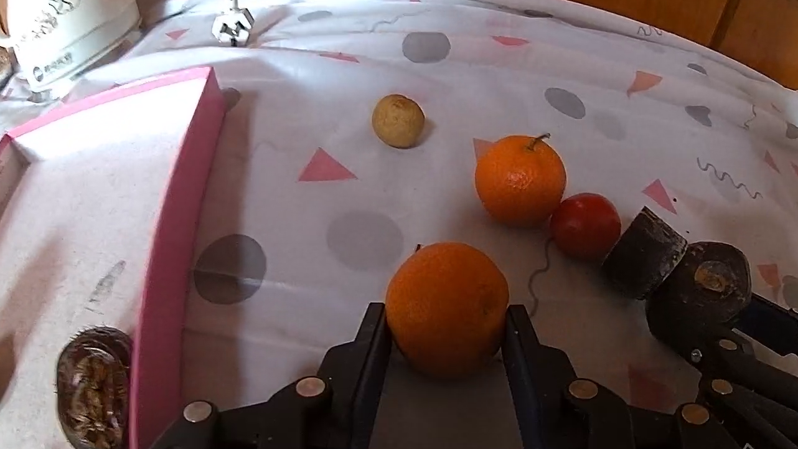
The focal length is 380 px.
Compared with the orange at (449, 296), the small red fruit at (584, 225) is, in distance from the camera, farther.
The small red fruit at (584, 225), compared to the orange at (449, 296), appears on the right side in the image.
The way the small red fruit at (584, 225) must go, vertically in the frame, to land at the orange at (449, 296) is down.
